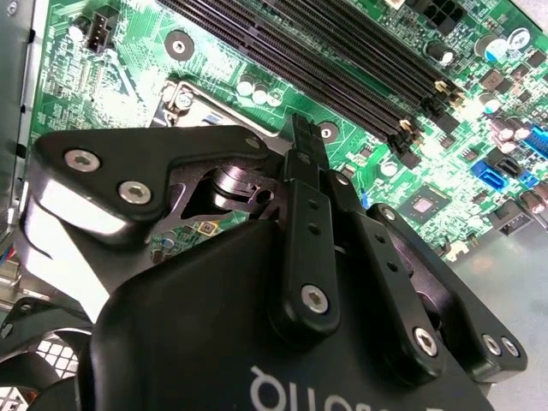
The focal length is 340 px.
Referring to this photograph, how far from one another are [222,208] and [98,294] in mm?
55

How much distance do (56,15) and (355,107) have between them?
12.7 centimetres

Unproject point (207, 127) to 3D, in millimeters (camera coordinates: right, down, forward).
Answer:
(-22, -26, 114)

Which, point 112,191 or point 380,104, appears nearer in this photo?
point 112,191

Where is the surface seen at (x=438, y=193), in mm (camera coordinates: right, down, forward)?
(90, -6, 182)

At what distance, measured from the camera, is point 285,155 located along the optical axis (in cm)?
13.0

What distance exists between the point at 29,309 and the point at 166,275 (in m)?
0.144

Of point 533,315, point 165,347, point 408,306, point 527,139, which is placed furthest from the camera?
point 533,315

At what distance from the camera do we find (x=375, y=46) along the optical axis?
5.17 inches

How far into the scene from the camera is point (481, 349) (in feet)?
0.290

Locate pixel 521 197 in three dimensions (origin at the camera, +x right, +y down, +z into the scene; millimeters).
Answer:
(133, -4, 180)

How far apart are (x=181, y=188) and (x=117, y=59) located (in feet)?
0.264

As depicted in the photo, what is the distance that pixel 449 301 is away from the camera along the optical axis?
104 millimetres

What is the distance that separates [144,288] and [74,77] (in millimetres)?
130

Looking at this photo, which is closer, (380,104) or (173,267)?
(173,267)

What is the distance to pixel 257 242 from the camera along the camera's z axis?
8.6 centimetres

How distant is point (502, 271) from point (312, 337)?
19.8cm

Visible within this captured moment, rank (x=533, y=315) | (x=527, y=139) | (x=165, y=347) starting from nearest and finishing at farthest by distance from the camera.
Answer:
(x=165, y=347)
(x=527, y=139)
(x=533, y=315)

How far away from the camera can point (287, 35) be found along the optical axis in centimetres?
13.0

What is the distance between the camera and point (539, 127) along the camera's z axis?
6.09 inches

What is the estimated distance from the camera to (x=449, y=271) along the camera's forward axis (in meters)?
0.116

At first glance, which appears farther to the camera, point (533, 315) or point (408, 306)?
point (533, 315)

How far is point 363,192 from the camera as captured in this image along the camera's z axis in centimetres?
18.3
